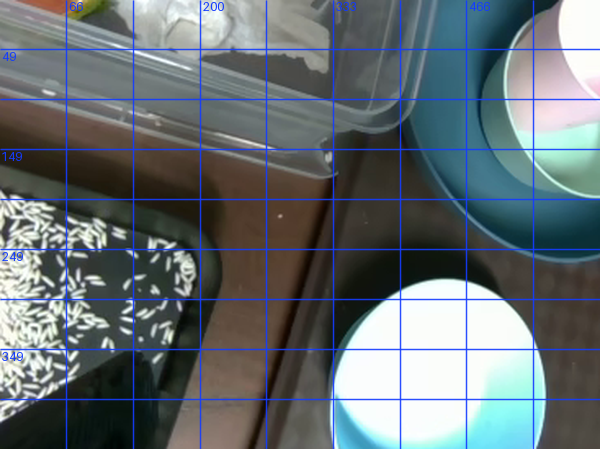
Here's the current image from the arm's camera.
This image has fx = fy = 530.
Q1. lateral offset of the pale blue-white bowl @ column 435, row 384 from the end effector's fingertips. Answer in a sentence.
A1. Measured left/right from the fingertips, the pale blue-white bowl @ column 435, row 384 sits 1.3 inches right.

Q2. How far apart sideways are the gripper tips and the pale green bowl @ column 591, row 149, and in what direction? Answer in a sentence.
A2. The left/right displacement of the pale green bowl @ column 591, row 149 relative to the tool tip is 5.5 inches right.

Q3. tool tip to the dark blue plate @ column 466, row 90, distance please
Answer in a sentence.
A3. The dark blue plate @ column 466, row 90 lies roughly 10.7 inches from the fingertips.

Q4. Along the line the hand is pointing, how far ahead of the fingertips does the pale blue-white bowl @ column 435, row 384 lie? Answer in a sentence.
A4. Ignoring sideways offset, the pale blue-white bowl @ column 435, row 384 is ahead of the fingertips along the gripper's axis by 6.2 inches.

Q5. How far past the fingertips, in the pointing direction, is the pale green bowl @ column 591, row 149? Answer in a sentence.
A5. The approach depth from the fingertips to the pale green bowl @ column 591, row 149 is about 10.2 inches.

